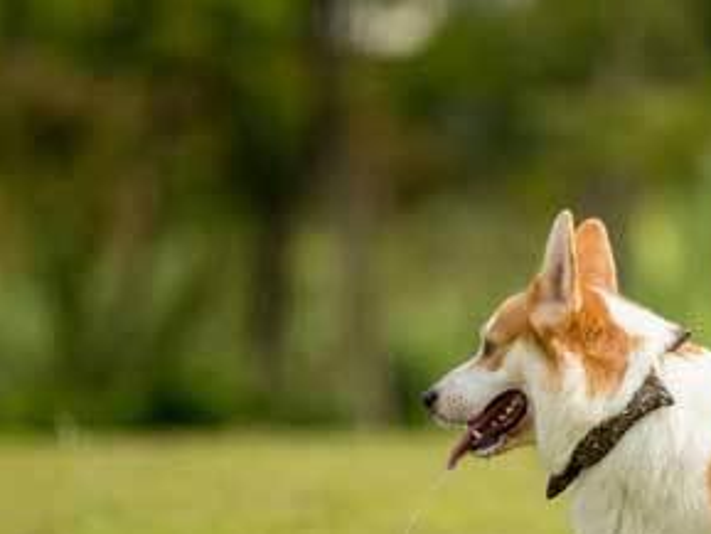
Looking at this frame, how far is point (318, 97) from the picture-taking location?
51.5m

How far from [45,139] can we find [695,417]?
38.4 m

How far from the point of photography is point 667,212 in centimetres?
4453

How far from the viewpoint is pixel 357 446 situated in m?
36.5

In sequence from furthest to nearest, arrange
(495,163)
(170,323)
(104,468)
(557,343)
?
(495,163), (170,323), (104,468), (557,343)

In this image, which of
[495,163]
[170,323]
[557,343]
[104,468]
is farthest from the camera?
[495,163]

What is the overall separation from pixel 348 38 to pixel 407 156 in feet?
33.4

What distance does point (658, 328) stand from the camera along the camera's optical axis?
13300 millimetres

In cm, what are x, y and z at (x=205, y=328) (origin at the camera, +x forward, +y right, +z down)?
(5206, -180, 74)

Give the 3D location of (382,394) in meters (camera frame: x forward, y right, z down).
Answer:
(50.28, 0.31, 1.48)

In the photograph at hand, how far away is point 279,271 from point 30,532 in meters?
34.3

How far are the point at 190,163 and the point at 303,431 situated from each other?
897 cm

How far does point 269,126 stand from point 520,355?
4286 centimetres

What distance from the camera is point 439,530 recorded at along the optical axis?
73.3 feet

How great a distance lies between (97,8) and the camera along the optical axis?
51213 millimetres

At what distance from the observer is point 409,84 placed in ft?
189

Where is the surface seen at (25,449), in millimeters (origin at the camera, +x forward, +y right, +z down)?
(36713, -2781, 1537)

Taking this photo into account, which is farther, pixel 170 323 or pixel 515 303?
pixel 170 323

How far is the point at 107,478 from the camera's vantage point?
29.4m

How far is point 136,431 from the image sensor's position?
156 ft

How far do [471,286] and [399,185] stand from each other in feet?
15.2

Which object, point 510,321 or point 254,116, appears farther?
point 254,116
